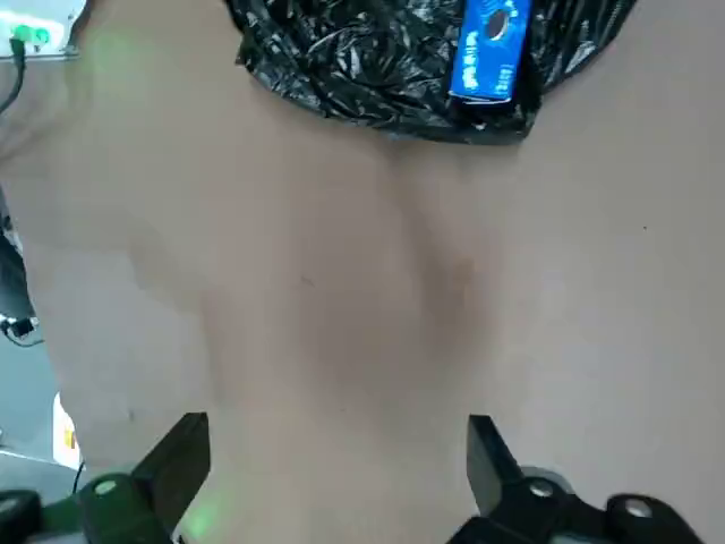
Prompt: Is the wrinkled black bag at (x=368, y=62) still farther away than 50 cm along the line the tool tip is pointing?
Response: No

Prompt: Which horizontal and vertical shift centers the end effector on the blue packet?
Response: Needs 11.6 cm right and 24.1 cm up to point at the blue packet.

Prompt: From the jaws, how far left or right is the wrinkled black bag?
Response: From here, 0.7 cm right.

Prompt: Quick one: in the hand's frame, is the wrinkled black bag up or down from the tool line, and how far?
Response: The wrinkled black bag is 23.7 cm up.

